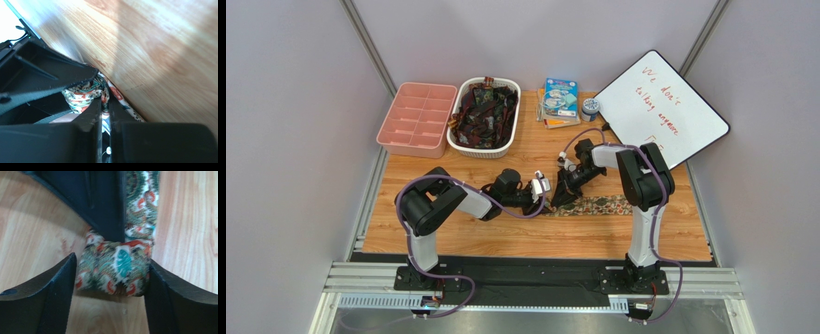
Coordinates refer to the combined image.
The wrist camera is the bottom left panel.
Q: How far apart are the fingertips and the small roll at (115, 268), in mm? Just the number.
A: 33
